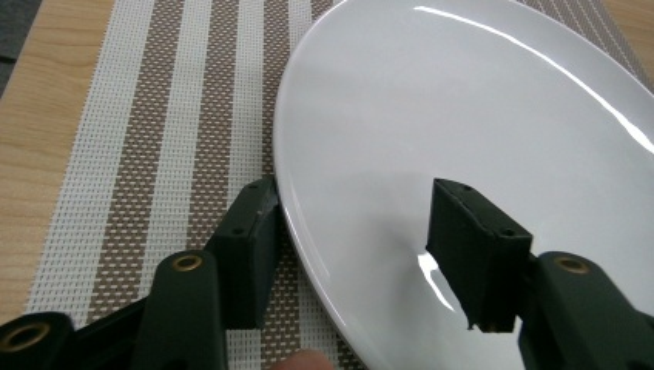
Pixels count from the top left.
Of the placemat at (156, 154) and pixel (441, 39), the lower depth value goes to the placemat at (156, 154).
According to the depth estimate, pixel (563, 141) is 16.2 cm from the camera.
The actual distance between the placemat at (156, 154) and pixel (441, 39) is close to 13.5 cm.
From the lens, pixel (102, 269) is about 9.4 cm away.
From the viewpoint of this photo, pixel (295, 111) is 10.2 cm away.
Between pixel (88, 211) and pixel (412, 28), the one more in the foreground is pixel (88, 211).
